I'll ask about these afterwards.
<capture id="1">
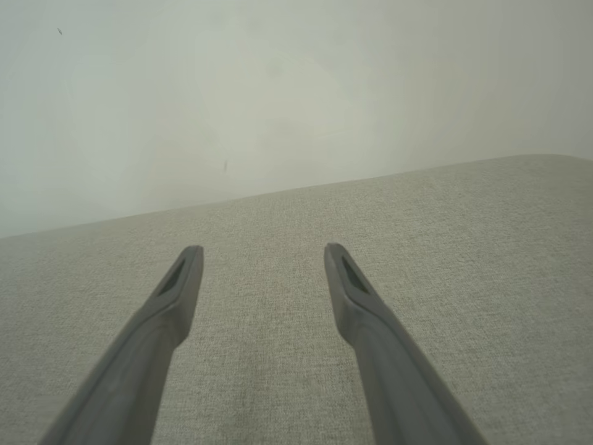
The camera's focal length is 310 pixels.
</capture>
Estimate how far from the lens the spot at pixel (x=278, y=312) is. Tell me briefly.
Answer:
Depth: 19.3 centimetres.
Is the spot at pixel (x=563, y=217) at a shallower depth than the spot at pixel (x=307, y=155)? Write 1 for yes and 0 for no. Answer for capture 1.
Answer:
1
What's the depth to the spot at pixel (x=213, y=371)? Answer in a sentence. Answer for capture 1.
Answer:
Its depth is about 16.1 centimetres.
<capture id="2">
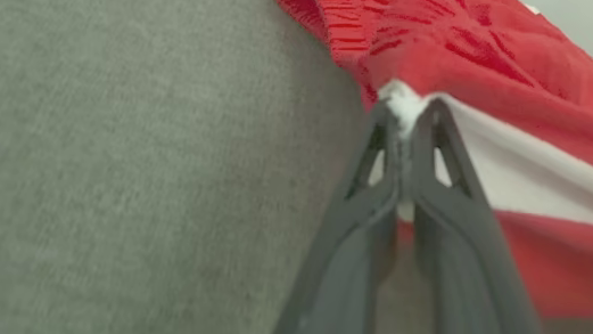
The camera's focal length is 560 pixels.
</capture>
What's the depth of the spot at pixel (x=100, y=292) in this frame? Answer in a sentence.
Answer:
I'd estimate 14.9 centimetres.
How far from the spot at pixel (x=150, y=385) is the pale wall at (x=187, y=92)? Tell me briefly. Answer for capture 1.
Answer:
~49.4 centimetres
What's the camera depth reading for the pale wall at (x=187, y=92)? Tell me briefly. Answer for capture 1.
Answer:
Looks like 47.3 centimetres.
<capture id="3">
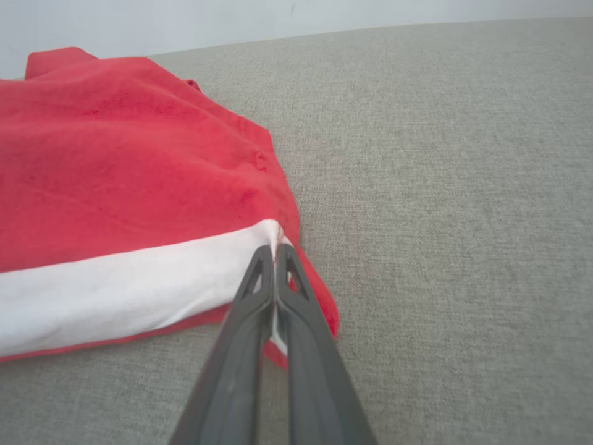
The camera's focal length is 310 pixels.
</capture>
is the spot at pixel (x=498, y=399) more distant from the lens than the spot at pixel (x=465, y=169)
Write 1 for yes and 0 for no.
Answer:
0
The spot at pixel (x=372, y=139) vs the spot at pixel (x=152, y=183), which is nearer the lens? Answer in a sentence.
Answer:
That would be the spot at pixel (x=152, y=183).
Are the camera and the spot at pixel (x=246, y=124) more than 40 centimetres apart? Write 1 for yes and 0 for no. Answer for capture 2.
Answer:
0
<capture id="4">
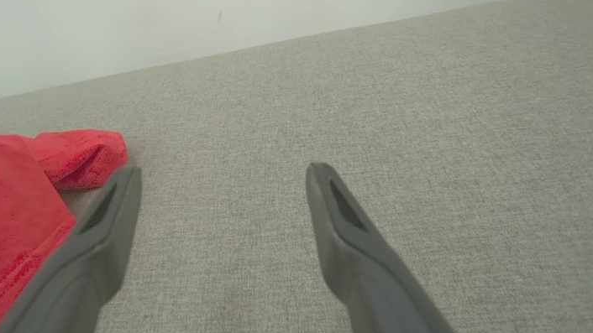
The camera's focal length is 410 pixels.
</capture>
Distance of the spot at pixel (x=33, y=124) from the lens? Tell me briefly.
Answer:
Around 35.2 centimetres.
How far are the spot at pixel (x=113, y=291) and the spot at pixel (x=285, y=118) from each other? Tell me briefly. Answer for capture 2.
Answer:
Looks like 8.4 centimetres.
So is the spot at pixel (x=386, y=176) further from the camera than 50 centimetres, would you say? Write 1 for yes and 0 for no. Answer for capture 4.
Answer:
0
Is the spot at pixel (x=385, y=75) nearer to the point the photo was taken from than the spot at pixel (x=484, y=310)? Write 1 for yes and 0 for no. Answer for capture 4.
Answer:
0
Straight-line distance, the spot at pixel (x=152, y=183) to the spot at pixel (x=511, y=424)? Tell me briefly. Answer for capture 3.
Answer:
approx 16.8 centimetres
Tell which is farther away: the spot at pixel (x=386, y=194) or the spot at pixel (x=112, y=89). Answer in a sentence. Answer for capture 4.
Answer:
The spot at pixel (x=112, y=89) is more distant.
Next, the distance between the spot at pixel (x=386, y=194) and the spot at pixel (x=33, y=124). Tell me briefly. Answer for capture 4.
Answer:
roughly 32.3 centimetres
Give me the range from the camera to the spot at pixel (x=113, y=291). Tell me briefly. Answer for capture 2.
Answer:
Around 15.1 centimetres.
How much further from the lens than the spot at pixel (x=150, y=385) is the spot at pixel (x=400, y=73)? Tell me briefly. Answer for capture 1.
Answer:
Roughly 40.6 centimetres.
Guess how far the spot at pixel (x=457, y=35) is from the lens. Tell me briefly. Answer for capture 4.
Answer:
About 36.0 centimetres.
